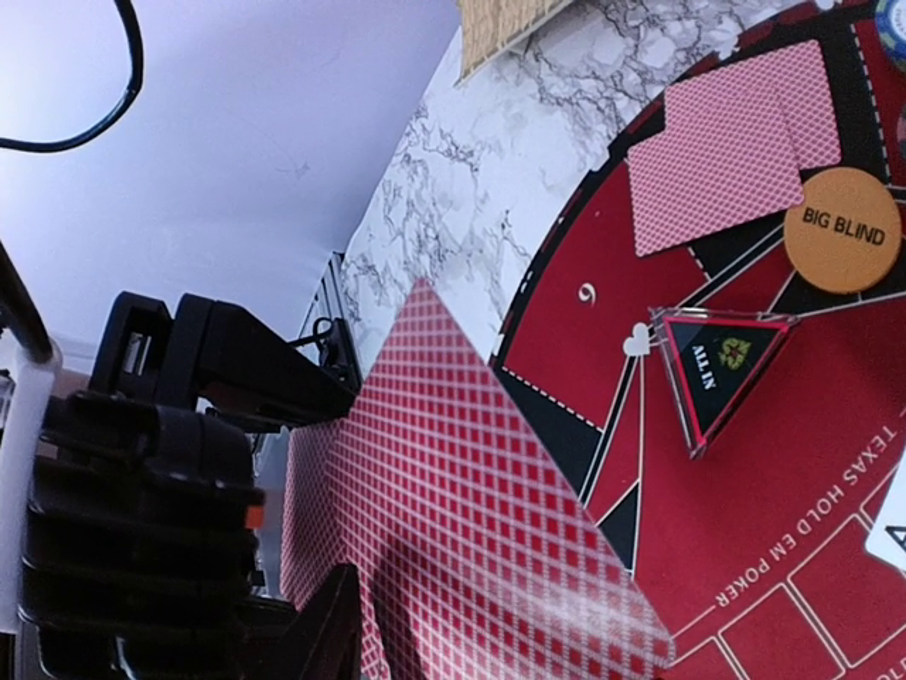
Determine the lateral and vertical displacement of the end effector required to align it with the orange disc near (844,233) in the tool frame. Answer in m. Right: 0.145 m, then up: 0.063 m.
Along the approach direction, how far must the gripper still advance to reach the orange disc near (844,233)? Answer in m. ~0.073 m.
